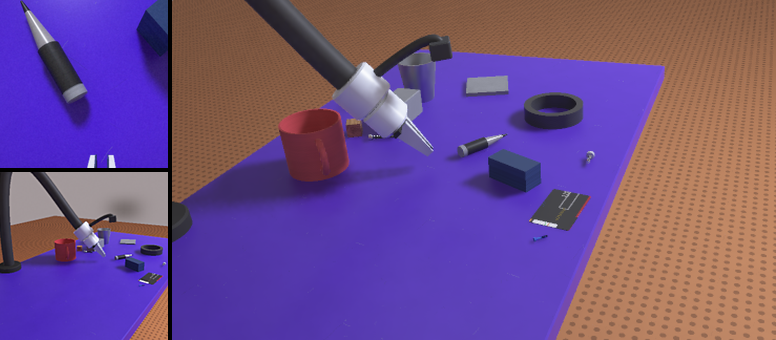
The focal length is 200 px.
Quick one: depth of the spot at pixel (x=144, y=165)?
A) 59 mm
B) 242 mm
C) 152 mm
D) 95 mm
C)
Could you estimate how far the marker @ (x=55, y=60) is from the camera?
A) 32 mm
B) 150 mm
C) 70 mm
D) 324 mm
B)
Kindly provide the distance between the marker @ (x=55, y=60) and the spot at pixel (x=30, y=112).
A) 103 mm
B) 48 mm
B)
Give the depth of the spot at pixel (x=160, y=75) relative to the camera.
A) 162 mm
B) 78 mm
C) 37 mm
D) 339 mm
A)
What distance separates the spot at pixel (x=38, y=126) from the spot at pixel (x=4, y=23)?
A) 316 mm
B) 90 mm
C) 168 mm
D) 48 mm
B)
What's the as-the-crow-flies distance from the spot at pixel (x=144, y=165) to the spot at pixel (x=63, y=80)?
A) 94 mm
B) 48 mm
A)
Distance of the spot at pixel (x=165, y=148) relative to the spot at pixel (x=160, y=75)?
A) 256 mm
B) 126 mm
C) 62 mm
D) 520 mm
C)
